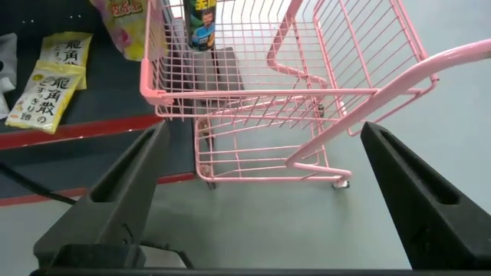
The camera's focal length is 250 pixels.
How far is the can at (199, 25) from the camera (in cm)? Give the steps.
Actual span ≈ 6.2 cm
Edge pixels: (186, 25), (215, 25)
Span in pixels = 215 - 186 = 29 px
Depth = focal length * actual span / span in pixels = 250 * 6.2 / 29 = 53.4 cm
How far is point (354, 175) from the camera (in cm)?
114.5
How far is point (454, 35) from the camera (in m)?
1.539
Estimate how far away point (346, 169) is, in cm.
115.5
